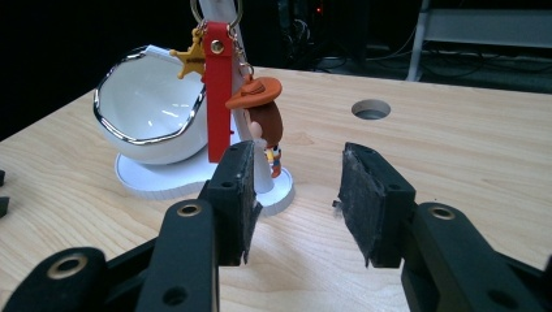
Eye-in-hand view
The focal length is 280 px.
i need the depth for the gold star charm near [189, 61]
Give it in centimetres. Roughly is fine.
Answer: 18 cm
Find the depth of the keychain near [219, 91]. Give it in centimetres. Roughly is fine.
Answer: 18 cm
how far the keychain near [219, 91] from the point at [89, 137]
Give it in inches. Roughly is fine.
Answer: 14 in
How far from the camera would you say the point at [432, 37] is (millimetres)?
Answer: 1361 mm
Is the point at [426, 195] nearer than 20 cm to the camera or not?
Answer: No
